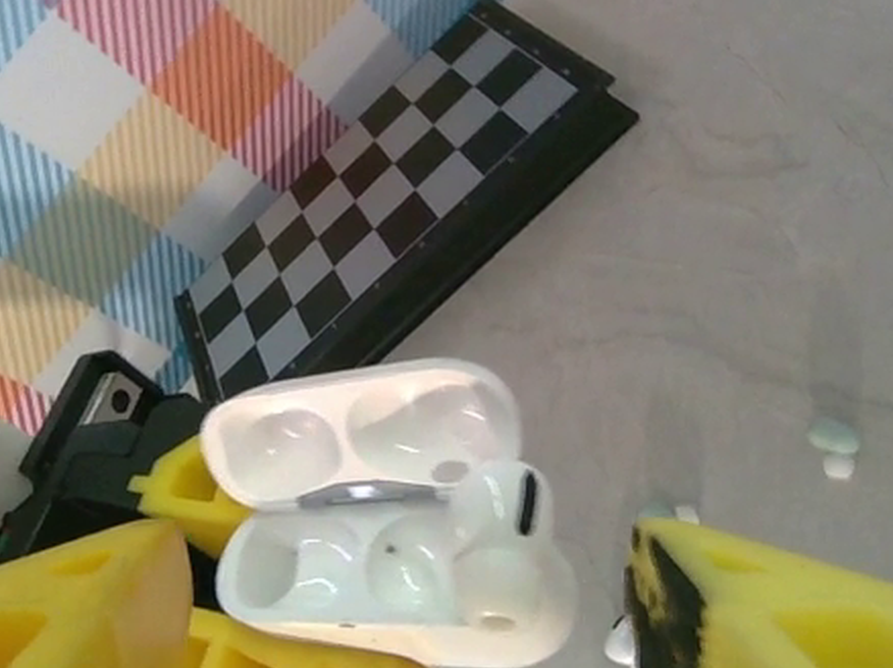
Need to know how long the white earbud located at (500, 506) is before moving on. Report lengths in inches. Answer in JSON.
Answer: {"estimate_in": 0.9}
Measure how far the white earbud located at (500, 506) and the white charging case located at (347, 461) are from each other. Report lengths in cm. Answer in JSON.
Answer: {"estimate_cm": 2.7}
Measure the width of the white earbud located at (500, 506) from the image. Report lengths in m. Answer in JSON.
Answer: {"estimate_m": 0.014}
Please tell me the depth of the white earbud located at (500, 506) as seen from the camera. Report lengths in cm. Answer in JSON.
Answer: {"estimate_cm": 12.0}
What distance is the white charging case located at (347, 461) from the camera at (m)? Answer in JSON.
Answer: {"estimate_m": 0.132}
